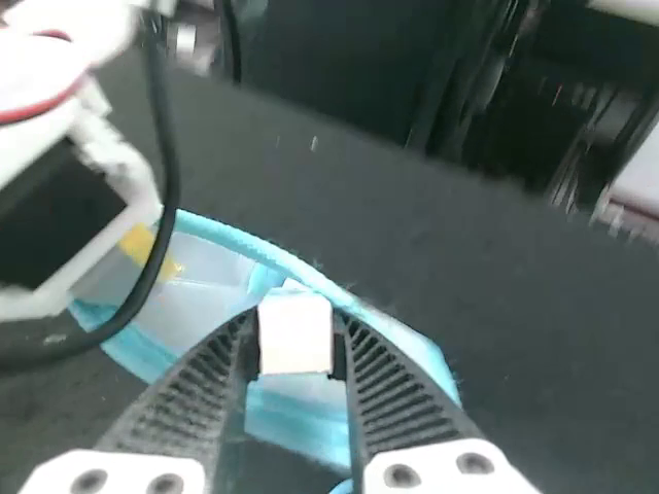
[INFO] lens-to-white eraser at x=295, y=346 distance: 4.7 inches
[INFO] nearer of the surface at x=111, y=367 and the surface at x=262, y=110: the surface at x=111, y=367
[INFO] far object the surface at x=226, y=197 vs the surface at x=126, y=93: the surface at x=126, y=93
